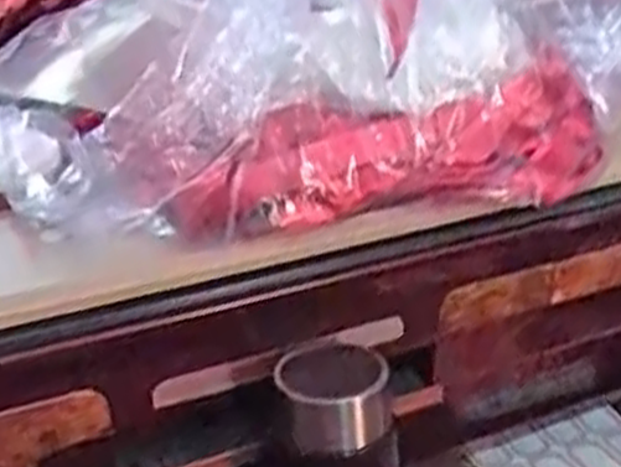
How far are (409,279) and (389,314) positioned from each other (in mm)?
22

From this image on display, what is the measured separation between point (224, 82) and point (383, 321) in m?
0.16

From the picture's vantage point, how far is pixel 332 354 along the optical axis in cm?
52.7

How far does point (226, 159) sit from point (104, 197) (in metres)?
0.08

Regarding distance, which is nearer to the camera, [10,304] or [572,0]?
[10,304]

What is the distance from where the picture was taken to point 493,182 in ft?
1.75

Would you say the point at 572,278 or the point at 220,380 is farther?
the point at 572,278

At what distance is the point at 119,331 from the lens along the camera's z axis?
47.1cm

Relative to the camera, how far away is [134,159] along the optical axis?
48.0 cm

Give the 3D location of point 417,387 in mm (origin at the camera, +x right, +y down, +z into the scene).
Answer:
(62, 89, 566)

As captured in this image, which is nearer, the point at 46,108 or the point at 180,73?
the point at 180,73

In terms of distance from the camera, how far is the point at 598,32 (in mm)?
521

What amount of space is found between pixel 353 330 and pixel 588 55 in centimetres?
19.0

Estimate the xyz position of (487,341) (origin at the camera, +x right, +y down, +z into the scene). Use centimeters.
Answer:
(10.5, 6.4, 58.1)

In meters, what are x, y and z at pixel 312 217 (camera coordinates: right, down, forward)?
(0.001, -0.008, 0.500)

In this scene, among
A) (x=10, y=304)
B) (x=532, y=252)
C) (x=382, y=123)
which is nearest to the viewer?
(x=10, y=304)

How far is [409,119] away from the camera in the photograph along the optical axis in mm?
500

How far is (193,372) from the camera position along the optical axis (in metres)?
0.50

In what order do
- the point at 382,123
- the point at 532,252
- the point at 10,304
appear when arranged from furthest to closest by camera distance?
1. the point at 532,252
2. the point at 382,123
3. the point at 10,304

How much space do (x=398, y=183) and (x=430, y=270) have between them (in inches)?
2.28

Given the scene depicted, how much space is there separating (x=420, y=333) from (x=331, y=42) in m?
0.17

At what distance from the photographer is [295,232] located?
0.50 m

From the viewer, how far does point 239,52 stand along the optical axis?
46.8cm
